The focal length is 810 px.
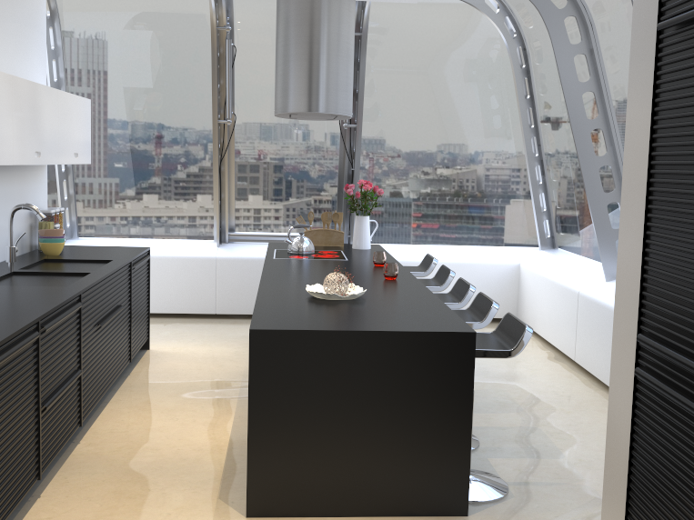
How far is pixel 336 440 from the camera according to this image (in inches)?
142

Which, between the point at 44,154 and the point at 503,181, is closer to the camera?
the point at 44,154

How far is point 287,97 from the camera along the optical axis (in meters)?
5.83

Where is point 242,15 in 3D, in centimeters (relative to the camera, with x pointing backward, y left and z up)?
(-752, 98, 229)

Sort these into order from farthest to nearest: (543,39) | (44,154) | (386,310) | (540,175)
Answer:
(540,175) > (543,39) > (44,154) > (386,310)

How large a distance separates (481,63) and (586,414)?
3.94m

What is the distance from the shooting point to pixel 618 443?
3098 mm

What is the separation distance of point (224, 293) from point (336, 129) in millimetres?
1982

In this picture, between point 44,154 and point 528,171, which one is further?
point 528,171

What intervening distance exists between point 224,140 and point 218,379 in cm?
300

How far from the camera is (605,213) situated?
20.8 ft

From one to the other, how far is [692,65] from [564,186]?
17.8 feet

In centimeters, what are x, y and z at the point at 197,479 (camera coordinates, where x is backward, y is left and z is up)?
(-404, 74, -109)

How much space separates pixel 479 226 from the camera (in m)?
8.59

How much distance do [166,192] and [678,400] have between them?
6.48 m

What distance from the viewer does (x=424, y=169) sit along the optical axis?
327 inches

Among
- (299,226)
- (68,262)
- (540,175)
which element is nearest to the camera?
(68,262)

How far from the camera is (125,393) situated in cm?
547

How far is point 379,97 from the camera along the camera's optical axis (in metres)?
7.97

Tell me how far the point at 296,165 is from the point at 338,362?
4862 mm

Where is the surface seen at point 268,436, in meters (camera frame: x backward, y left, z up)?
(-3.59, 0.35, -0.78)

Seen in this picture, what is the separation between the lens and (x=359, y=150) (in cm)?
815

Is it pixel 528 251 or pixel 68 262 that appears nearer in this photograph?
pixel 68 262
